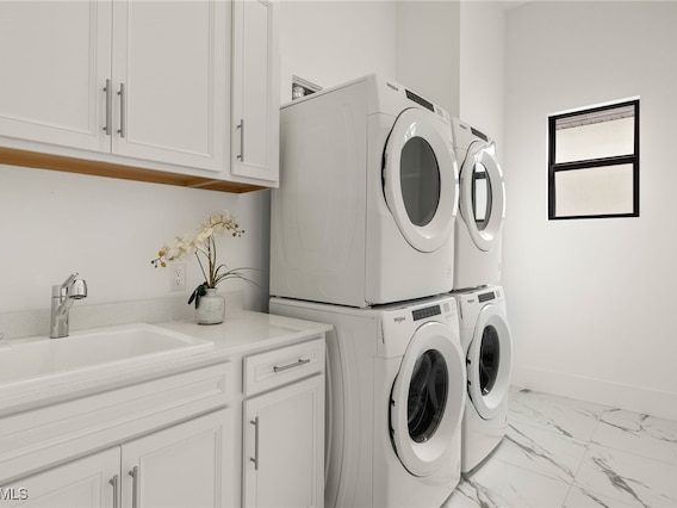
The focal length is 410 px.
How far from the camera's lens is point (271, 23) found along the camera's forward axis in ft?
5.76

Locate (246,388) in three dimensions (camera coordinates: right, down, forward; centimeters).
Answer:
(-30, 43, 132)

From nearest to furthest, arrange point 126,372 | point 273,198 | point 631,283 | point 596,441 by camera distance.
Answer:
point 126,372 < point 273,198 < point 596,441 < point 631,283

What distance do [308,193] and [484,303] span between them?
1172 millimetres

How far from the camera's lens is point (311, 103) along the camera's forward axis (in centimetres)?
181

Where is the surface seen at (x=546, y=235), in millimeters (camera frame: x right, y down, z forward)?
(1717, -153, 3455)

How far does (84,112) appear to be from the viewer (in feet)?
3.95

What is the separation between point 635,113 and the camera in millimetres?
3120

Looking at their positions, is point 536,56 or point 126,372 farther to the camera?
point 536,56

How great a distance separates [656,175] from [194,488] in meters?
3.46

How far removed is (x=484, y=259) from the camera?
7.76 feet

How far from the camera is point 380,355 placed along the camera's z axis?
1.57 meters

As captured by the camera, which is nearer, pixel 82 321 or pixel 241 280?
pixel 82 321

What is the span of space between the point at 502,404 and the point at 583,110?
2419 mm

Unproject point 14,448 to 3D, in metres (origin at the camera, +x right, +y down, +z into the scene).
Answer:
(-0.69, 0.41, 0.85)

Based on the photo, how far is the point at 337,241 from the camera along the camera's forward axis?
1714mm

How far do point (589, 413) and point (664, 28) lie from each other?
278 centimetres

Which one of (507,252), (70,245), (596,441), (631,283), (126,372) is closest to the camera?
(126,372)

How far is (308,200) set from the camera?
5.97 ft

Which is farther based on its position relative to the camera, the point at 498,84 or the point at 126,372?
the point at 498,84

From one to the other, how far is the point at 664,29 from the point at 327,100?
278cm

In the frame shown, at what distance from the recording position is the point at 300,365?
1533mm

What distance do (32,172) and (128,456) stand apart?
100 cm
